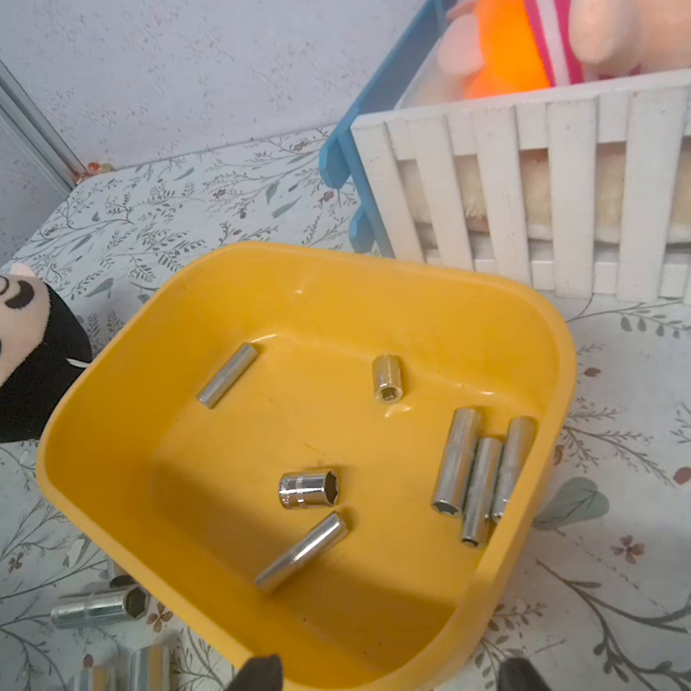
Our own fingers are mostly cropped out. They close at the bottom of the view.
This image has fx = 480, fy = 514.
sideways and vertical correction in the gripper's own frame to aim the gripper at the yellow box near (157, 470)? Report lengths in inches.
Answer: left by 5.5 inches, then down by 2.9 inches
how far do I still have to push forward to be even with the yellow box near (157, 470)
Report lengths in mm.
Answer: about 187 millimeters
